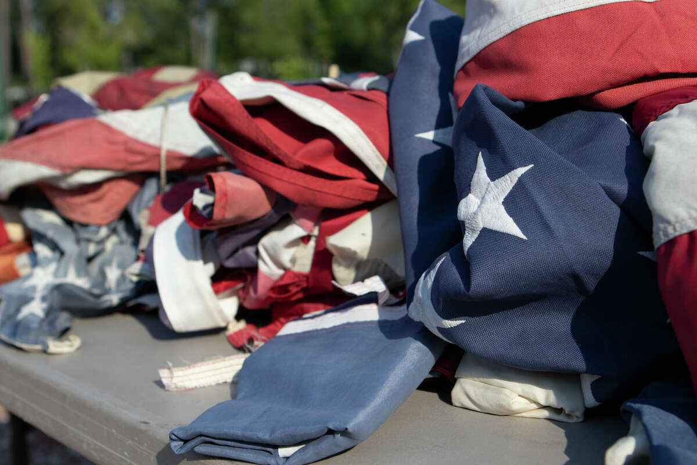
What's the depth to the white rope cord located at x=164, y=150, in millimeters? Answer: 1073
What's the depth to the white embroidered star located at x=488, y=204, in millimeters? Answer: 698
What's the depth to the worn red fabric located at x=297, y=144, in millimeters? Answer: 897
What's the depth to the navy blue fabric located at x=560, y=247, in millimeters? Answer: 660
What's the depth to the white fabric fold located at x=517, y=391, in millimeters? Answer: 716
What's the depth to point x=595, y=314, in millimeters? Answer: 682
